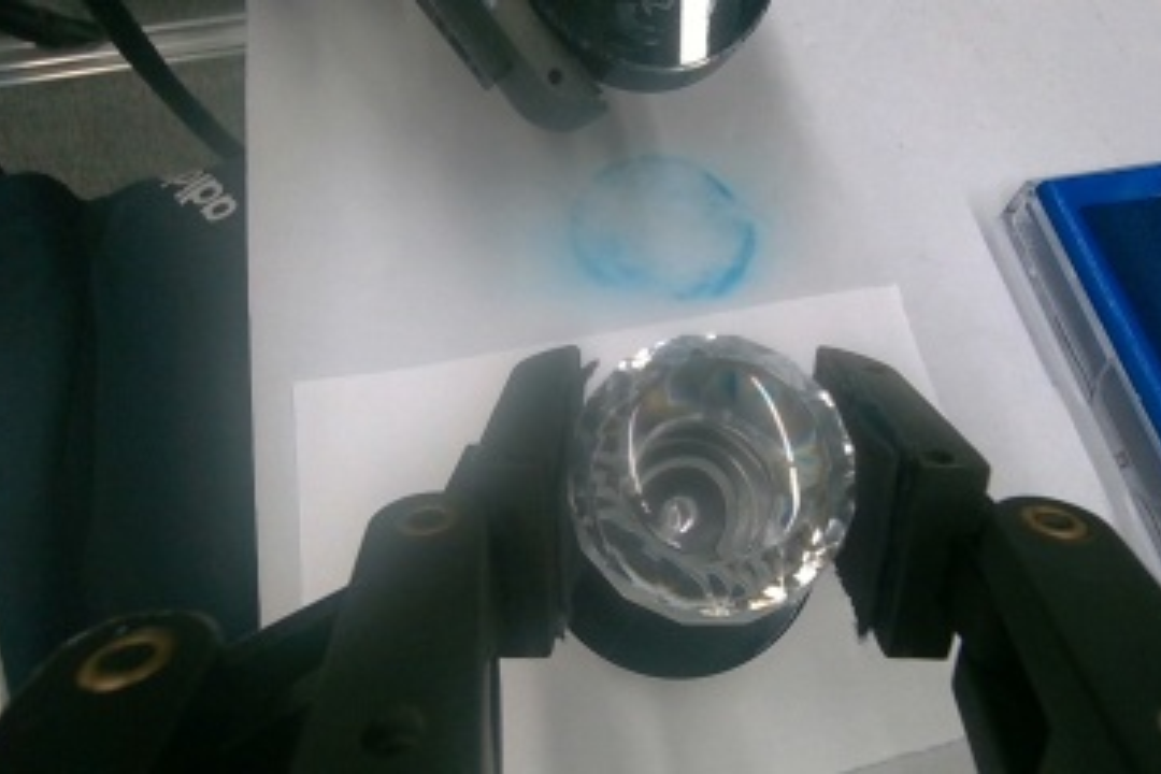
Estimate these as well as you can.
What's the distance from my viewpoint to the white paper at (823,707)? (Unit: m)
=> about 0.142 m
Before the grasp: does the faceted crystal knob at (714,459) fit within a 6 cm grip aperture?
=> yes
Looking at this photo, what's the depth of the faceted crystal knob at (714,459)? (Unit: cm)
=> about 8.6 cm
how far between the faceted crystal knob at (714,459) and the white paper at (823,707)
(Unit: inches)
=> about 3.3 in
